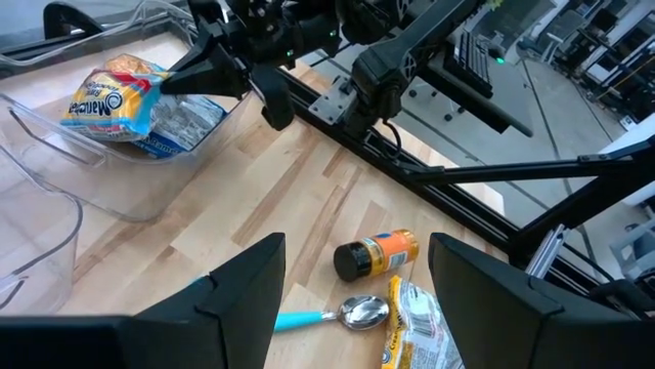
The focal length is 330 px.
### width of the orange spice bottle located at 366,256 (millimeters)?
44 mm.

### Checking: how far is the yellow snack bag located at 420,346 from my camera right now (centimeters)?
33.4 cm.

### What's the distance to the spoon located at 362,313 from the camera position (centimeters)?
36.5 cm.

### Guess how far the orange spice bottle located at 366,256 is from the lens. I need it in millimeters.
385 mm.

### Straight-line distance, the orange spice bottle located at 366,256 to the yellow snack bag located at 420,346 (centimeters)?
10.8 cm.

